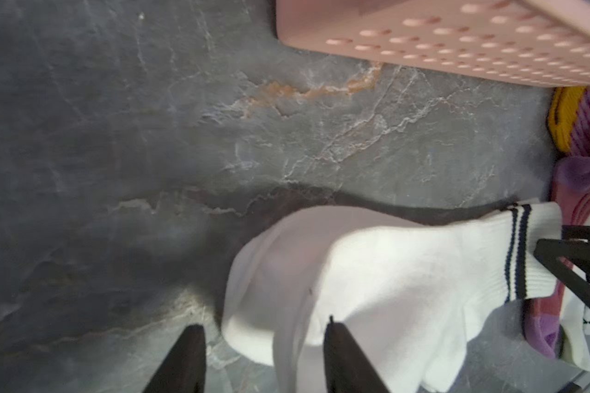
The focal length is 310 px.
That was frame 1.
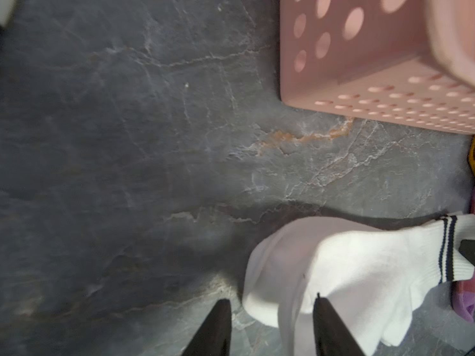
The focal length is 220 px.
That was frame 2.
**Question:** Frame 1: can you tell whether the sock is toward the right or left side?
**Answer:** right

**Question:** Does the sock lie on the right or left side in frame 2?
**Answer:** right

